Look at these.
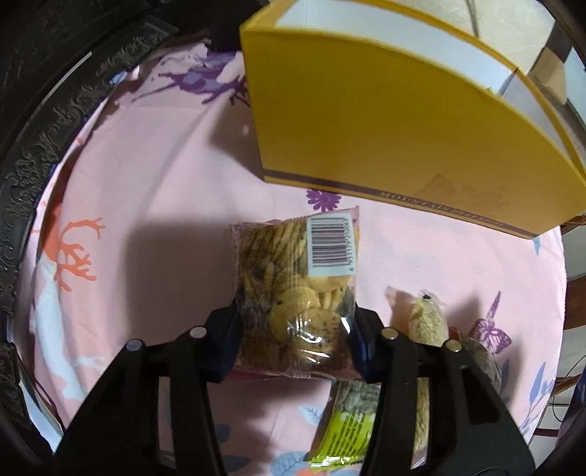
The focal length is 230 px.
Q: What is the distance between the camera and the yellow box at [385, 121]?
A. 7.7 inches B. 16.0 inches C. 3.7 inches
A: C
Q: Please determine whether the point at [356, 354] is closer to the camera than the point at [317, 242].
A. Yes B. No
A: A
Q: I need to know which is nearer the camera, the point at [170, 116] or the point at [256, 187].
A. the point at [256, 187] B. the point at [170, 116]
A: A
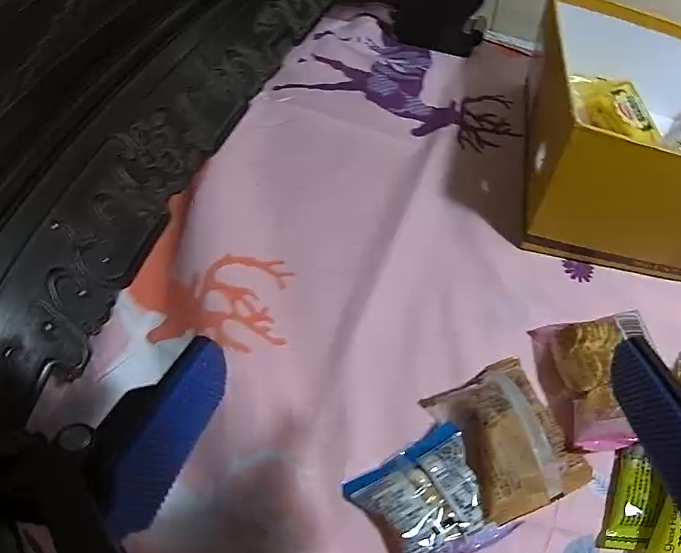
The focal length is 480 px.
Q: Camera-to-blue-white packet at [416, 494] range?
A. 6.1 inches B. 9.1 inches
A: B
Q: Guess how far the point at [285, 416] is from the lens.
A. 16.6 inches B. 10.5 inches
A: B
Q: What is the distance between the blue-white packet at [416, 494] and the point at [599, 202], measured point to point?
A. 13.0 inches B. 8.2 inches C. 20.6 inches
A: B
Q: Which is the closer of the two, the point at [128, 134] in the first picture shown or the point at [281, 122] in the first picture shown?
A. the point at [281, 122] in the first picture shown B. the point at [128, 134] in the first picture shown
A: A
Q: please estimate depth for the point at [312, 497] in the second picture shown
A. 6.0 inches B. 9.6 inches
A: B
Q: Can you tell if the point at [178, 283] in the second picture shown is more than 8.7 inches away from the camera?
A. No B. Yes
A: B
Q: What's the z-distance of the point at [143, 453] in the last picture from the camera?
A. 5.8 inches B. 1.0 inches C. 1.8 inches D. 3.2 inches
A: D
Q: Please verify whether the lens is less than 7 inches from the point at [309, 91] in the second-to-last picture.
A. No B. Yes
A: B
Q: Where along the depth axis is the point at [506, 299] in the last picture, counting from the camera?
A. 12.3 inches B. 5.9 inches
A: A
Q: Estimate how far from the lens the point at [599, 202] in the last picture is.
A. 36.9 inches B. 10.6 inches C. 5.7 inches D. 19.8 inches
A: B
